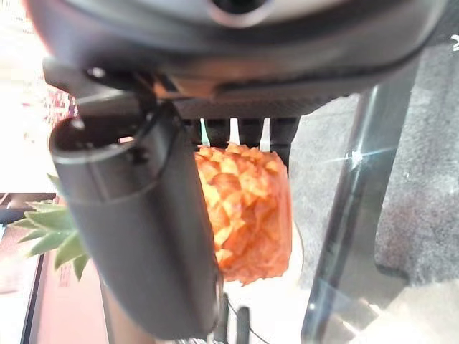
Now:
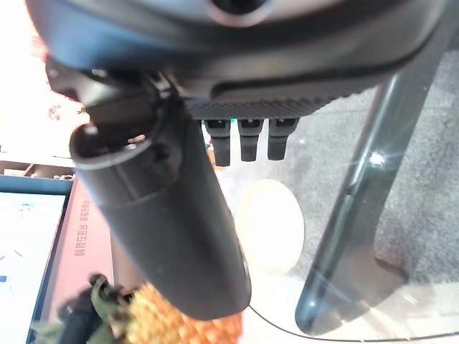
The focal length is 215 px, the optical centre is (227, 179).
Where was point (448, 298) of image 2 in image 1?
[452, 295]
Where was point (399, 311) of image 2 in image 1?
[405, 313]
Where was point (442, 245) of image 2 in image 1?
[438, 242]
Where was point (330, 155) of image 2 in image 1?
[315, 159]
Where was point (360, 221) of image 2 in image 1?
[354, 225]
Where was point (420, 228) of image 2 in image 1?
[415, 226]
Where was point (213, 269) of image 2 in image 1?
on the gripper
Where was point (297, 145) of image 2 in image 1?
hidden
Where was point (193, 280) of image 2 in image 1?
on the gripper
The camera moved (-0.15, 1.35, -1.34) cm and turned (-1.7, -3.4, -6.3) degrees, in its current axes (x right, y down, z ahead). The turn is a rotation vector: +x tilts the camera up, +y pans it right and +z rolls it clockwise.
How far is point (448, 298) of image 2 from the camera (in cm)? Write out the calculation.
Match in image 1: (452, 295)
Lens distortion: too large to triangulate
Estimated depth ≈ 20.8 cm
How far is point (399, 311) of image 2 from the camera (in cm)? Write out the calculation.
Match in image 1: (405, 313)
Lens distortion: small
Without the rotation = (405, 313) rotated by (1.7, 3.4, 6.3) degrees = (407, 331)
Shift in y = 331 − 311 = 20 px
Pixels from centre = 331 − 179 = 152 px
Depth = (focal length × move down − pixels from centre × move ahead) ÷ shift = (215 × 1.35 − 152 × (-1.34)) ÷ 20 = (290.25 − (-203.68)) ÷ 20 = 493.93 ÷ 20 = 24.7 cm
